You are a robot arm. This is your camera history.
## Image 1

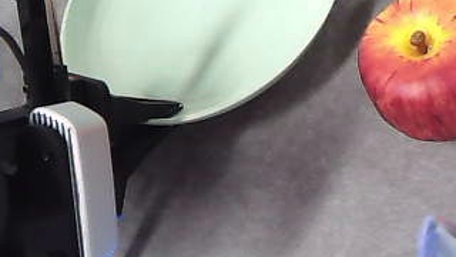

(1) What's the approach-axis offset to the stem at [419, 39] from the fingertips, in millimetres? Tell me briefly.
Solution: Approx. 179 mm.
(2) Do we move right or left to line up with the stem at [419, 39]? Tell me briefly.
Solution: From what I can see, right.
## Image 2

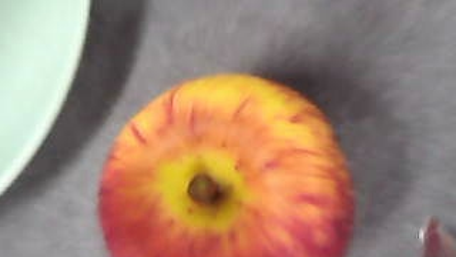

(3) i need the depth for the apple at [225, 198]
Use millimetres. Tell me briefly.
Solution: Roughly 163 mm.
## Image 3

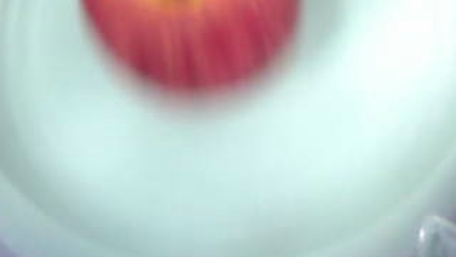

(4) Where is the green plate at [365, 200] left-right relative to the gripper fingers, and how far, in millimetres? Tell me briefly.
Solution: Roughly 57 mm right for the green plate at [365, 200].
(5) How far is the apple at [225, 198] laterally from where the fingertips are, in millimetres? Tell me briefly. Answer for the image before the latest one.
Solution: About 5 mm right.
